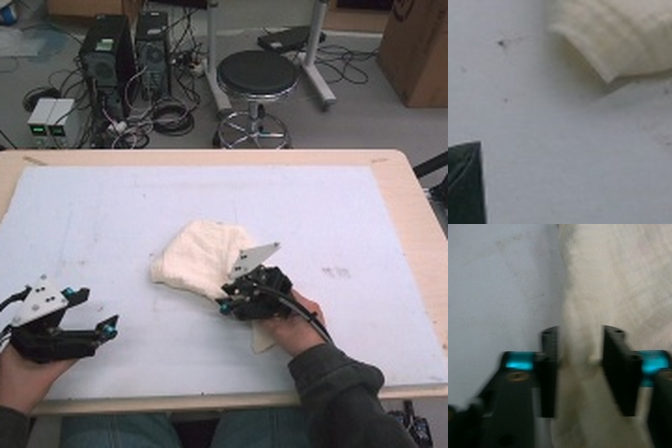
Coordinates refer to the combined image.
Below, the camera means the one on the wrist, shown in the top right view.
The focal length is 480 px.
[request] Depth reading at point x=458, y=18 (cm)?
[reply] 27.4 centimeters
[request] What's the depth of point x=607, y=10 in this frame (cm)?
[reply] 22.9 centimeters
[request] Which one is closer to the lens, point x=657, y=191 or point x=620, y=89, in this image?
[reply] Point x=657, y=191
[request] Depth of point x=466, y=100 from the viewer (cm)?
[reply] 22.5 centimeters
